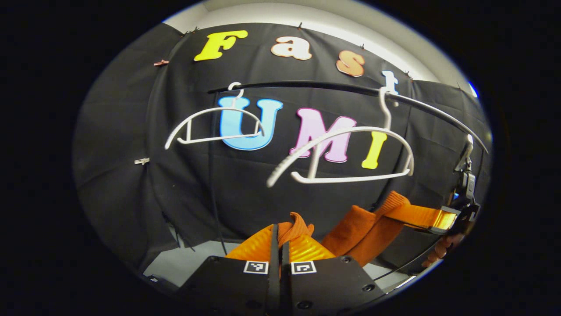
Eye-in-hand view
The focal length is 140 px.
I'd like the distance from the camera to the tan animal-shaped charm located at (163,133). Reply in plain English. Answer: This image doesn't seem to have a tan animal-shaped charm in it.
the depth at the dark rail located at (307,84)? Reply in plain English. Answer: Its depth is about 24.8 centimeters.
